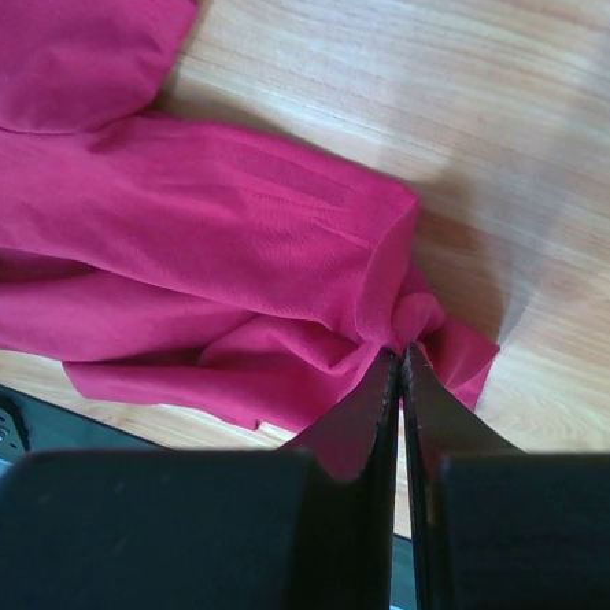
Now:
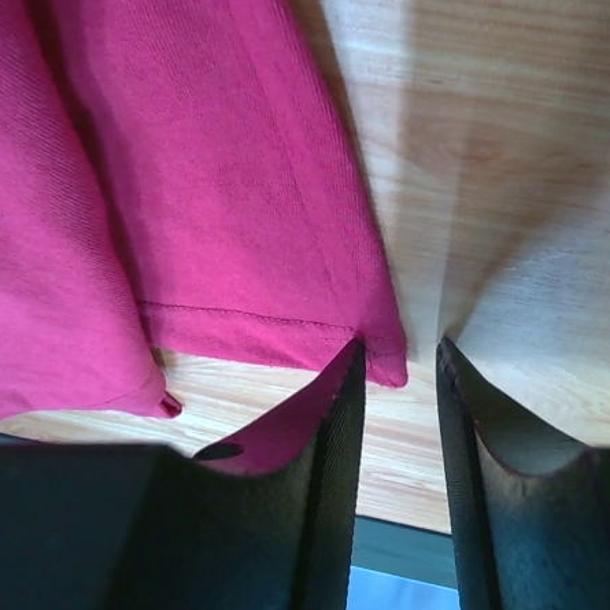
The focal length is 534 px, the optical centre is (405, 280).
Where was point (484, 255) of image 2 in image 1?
[546, 333]
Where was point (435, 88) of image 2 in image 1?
[556, 258]
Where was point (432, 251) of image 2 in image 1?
[520, 326]
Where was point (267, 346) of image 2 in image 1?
hidden
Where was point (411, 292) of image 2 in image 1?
[498, 346]
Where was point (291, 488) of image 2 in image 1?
on the gripper
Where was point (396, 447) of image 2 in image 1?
hidden
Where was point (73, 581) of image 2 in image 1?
on the gripper
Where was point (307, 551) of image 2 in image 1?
on the gripper
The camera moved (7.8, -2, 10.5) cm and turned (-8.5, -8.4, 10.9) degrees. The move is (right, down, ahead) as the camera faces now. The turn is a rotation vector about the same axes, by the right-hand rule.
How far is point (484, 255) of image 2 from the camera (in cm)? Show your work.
Same point in image 1: (546, 333)
Lens distortion: small
Corrected for the turn = (546, 333) rotated by (8.5, 8.4, -10.9) degrees = (634, 218)
Parallax in x = 634 - 484 = 150 px
Pixels from centre = 634 - 405 = 229 px
Depth = (focal length * move right - pixels from centre * move ahead) / parallax = (534 * 7.8 - 229 * 10.5) / 150 = (4165.2 - 2404.5) / 150 = 1760.7 / 150 = 11.7 cm
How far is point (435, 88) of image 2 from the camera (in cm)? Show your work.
Same point in image 1: (556, 258)
Lens distortion: small
Corrected for the turn = (556, 258) rotated by (8.5, 8.4, -10.9) degrees = (634, 136)
Parallax in x = 634 - 435 = 199 px
Pixels from centre = 634 - 405 = 229 px
Depth = (focal length * move right - pixels from centre * move ahead) / parallax = (534 * 7.8 - 229 * 10.5) / 199 = (4165.2 - 2404.5) / 199 = 1760.7 / 199 = 8.8 cm
